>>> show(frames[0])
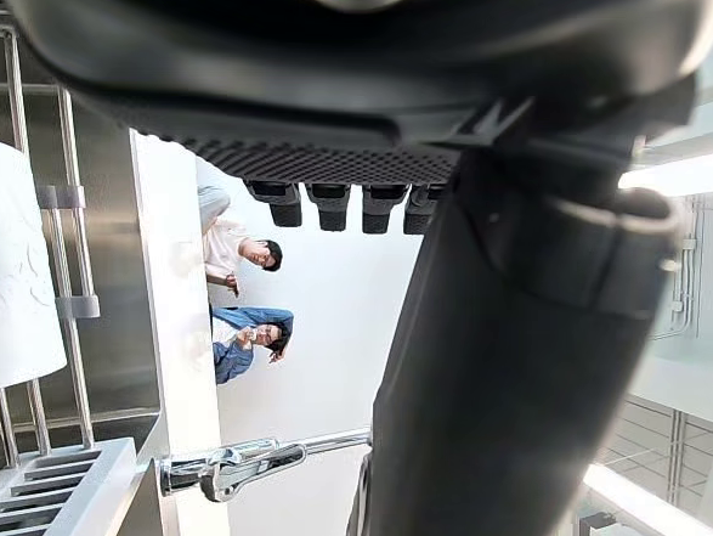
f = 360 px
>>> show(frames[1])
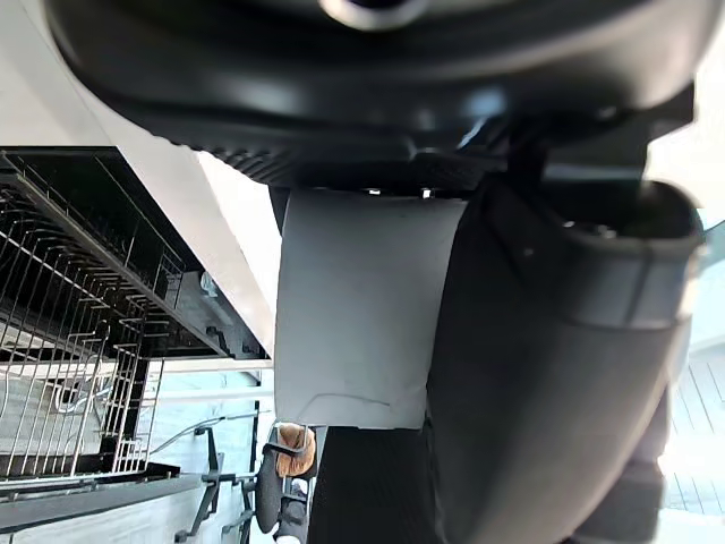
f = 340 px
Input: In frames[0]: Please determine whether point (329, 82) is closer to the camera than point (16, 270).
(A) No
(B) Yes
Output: (B) Yes
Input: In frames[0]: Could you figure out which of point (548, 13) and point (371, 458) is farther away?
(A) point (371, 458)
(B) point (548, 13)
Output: (A) point (371, 458)
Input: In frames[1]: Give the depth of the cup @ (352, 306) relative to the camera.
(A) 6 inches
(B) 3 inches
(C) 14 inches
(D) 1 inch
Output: (B) 3 inches
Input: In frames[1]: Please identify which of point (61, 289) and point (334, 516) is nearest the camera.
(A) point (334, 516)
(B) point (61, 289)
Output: (A) point (334, 516)
